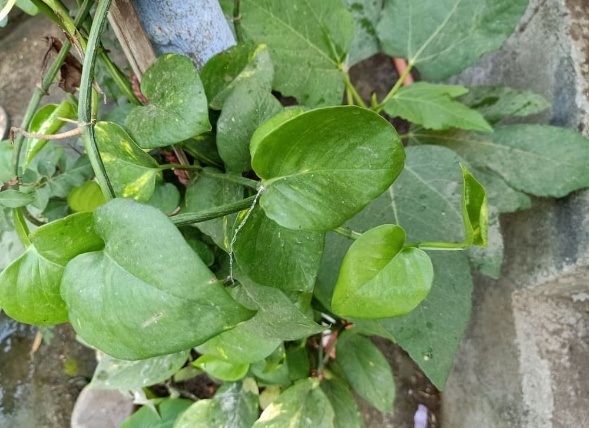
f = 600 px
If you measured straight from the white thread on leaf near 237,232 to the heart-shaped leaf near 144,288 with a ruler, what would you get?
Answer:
7.4cm.
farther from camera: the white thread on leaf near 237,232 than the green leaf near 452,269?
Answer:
No.
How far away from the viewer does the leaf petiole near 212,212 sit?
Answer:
28.6cm.
